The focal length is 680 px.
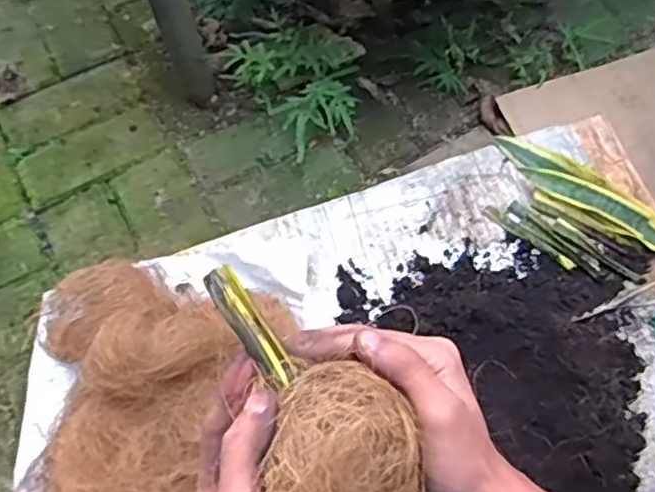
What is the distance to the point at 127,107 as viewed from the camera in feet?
3.598

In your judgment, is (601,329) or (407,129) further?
(407,129)

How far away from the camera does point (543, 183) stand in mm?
896

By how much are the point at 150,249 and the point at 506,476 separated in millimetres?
708

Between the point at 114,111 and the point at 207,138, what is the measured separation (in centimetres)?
15.1

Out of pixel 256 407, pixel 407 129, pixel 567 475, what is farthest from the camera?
pixel 407 129

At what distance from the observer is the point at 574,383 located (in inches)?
30.00

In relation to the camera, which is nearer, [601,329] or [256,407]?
[256,407]

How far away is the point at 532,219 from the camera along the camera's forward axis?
2.936 feet

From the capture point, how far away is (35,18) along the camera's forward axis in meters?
1.199

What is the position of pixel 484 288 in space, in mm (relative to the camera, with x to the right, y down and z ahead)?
(207, 54, 851)

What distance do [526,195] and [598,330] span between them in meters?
0.214

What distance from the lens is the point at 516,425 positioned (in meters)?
0.776

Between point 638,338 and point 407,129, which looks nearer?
point 638,338

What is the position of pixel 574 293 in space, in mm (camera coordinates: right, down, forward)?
(324, 62, 838)

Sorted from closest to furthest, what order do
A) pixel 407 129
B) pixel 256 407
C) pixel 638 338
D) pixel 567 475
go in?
pixel 256 407, pixel 567 475, pixel 638 338, pixel 407 129

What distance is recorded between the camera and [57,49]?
1.162m

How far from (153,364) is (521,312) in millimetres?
414

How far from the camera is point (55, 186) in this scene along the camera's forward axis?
3.455 feet

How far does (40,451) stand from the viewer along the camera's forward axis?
0.860m

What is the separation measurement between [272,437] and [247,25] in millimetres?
945

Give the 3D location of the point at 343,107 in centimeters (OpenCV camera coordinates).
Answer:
(3.1, -20.4, 99.0)

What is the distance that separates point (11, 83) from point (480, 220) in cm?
75.5
